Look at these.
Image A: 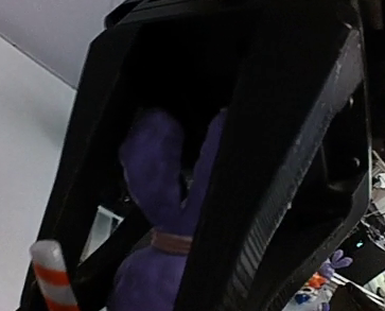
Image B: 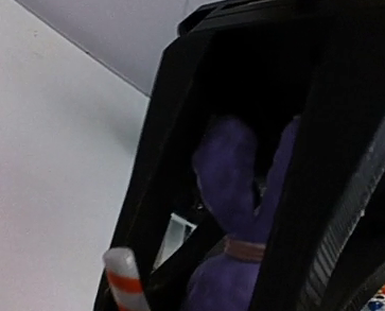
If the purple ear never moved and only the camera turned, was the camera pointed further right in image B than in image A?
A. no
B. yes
A
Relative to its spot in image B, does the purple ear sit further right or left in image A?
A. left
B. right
A
